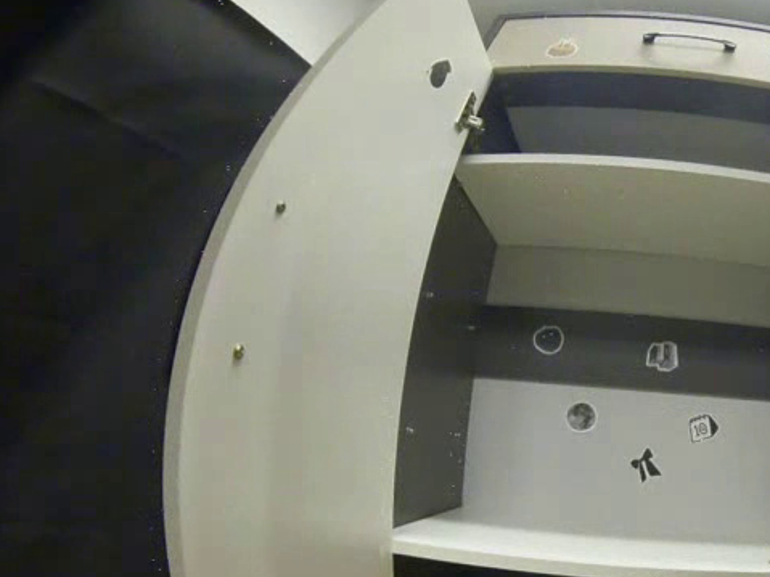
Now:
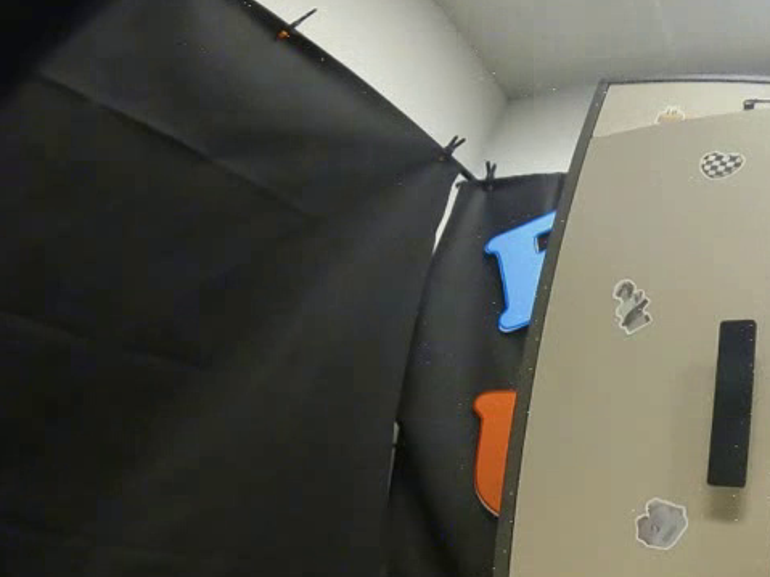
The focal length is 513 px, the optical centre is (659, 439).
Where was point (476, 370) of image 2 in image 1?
hidden
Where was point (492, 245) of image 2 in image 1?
hidden
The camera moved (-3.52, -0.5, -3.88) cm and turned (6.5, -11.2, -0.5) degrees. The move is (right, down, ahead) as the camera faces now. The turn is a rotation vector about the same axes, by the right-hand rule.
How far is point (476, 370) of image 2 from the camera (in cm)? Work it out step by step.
Same point in image 1: hidden, so can't triangulate
Depth ~ 107.4 cm
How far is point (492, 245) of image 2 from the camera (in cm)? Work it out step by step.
Same point in image 1: hidden, so can't triangulate
Depth ~ 113.2 cm
